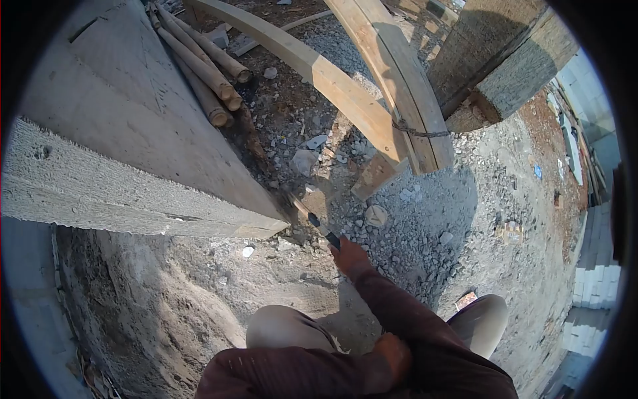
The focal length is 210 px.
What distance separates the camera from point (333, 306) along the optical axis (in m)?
0.62

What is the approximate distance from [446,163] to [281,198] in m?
0.55

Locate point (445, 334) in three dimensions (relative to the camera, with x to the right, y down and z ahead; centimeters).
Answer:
(21.7, 19.8, 24.3)

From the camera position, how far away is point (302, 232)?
65.1cm

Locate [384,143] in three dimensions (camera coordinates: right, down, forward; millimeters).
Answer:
(113, -115, 302)

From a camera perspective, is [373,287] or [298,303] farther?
[298,303]

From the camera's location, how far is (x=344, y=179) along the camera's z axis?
2.219ft

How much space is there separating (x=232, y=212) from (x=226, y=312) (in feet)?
1.64

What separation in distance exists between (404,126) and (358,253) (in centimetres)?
36.5

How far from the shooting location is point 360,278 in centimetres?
45.6

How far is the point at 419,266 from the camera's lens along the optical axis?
0.64 meters

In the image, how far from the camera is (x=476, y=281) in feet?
1.99

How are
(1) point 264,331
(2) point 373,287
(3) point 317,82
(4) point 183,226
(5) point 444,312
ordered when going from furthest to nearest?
(5) point 444,312, (2) point 373,287, (3) point 317,82, (1) point 264,331, (4) point 183,226

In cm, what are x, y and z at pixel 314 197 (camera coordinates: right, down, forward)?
(0.0, -5.9, 68.3)

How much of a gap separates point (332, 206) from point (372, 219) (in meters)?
0.14

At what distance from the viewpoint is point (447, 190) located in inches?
25.84

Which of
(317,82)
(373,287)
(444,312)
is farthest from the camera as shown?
(444,312)

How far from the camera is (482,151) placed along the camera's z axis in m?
0.66

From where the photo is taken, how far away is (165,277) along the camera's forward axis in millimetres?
608

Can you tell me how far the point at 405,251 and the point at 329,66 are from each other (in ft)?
1.97

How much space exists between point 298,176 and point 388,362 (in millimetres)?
597

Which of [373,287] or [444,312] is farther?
[444,312]
